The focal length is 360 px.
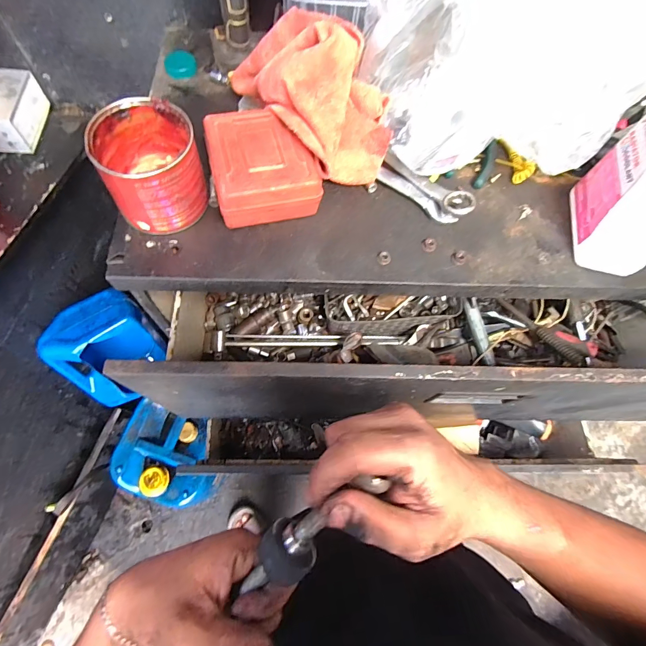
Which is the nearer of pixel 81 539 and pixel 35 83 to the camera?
pixel 35 83

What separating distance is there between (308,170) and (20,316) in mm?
704

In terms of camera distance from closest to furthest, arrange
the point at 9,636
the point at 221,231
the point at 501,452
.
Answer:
1. the point at 221,231
2. the point at 501,452
3. the point at 9,636

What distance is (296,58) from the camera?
371 millimetres

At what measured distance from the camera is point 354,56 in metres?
0.374

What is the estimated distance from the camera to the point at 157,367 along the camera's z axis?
1.250ft

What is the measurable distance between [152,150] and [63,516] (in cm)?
107.9

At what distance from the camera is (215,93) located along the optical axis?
50.6 centimetres

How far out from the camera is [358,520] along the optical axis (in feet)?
0.674

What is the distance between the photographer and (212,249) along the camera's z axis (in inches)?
15.93

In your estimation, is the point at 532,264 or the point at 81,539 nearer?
the point at 532,264

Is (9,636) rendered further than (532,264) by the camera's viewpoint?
Yes

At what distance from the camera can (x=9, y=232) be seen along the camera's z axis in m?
0.584

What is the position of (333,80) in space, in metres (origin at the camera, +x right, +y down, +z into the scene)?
(0.010, -0.261, 0.382)

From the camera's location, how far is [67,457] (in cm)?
101.0

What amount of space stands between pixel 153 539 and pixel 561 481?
58.55 inches

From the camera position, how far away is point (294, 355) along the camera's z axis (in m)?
0.693

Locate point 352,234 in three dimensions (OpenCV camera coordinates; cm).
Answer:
(3.4, -10.5, 42.8)

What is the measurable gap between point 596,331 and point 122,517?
57.19 inches

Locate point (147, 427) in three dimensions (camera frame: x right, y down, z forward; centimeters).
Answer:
(-49.5, 29.1, 100.6)

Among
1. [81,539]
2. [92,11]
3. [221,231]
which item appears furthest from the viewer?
[81,539]

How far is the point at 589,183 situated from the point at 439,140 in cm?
19.6

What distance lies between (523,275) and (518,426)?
0.561m
